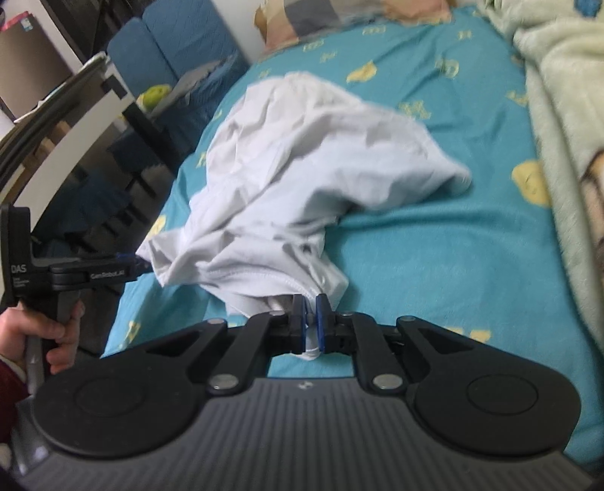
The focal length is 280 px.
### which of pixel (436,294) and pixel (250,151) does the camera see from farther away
I think pixel (250,151).

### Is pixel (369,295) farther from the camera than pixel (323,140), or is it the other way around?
I'd go with pixel (323,140).

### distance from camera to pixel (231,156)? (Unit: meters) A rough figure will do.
Maybe 0.42 m.

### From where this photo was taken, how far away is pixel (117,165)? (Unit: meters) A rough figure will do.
That's 1.23 m.

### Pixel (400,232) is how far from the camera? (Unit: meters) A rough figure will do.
It's 0.25 m away.

